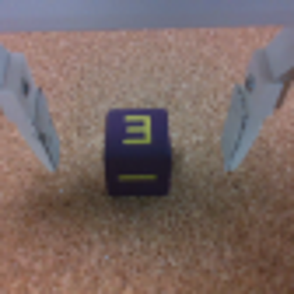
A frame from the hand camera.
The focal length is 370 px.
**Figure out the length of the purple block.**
4.6 centimetres

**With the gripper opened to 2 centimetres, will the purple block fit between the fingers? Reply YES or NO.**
NO

